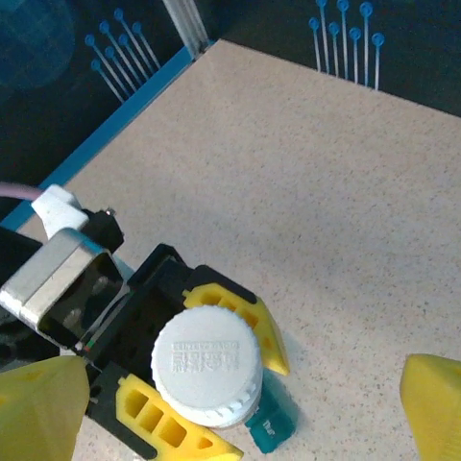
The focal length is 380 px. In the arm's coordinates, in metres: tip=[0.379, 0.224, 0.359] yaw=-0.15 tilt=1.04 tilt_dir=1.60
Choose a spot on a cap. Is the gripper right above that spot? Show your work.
Cap: pixel (207, 369)
Spot straight below the gripper: (339, 442)
Error right in the picture ≈ -0.024 m
Error up in the picture ≈ 0.011 m
Picture right, in the arm's axes = (cos(yaw), sin(yaw)) = (cos(-0.15), sin(-0.15)) = (0.989, -0.149)
Picture up, in the arm's axes = (-sin(yaw), cos(yaw)) = (0.149, 0.989)
Move = error right × picture right + error up × picture up = -0.024 × (0.989, -0.149) + 0.011 × (0.149, 0.989) = (-0.022, 0.014) m
Goal = tip + move = (0.379, 0.224) + (-0.022, 0.014) = (0.357, 0.238) m
Length of the move = √((-0.022)² + 0.014²) = 0.026 m
Lined up (within 0.02 m)? 0.026 ≥ 0.02, so no
